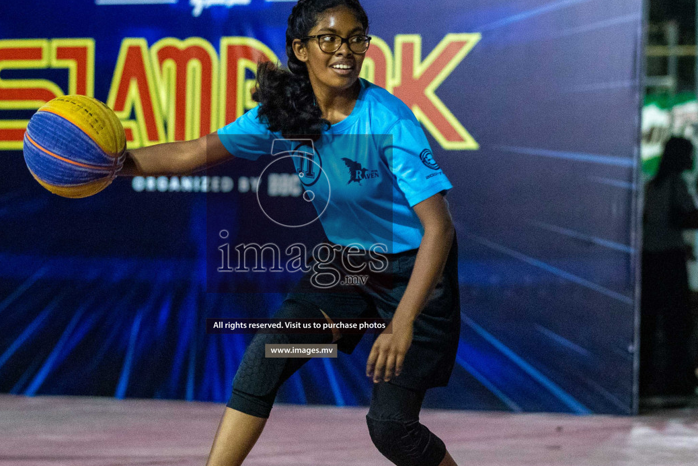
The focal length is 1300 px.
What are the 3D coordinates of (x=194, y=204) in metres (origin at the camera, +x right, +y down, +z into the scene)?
(-1.21, -0.22, 10.15)

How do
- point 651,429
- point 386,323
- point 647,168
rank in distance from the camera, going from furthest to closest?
1. point 647,168
2. point 651,429
3. point 386,323

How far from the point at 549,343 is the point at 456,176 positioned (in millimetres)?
1451

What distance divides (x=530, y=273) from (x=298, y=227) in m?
1.80

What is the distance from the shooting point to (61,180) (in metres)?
4.87

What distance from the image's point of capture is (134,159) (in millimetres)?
4940

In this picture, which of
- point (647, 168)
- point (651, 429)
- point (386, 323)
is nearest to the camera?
point (386, 323)

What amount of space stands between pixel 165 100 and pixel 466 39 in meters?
2.39

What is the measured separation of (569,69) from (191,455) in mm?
4194

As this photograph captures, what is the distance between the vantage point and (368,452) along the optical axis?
796 centimetres

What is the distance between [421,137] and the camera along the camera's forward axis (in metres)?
4.69

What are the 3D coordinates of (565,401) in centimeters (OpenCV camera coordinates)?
(163, 128, 986)

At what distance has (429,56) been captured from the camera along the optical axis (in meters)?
9.94

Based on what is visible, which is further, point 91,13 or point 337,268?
point 91,13

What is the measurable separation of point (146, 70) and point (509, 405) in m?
3.84

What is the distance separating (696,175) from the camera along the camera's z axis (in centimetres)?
1567

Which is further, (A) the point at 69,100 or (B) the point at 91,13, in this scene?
(B) the point at 91,13

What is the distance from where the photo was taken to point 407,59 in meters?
9.95

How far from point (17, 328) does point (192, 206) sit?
177 centimetres

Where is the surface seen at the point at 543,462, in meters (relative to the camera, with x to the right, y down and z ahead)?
(1.15, 1.36, 7.69)

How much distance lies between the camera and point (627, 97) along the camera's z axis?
9683 millimetres

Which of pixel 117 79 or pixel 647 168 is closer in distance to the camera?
pixel 117 79

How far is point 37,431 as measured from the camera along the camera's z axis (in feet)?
28.0
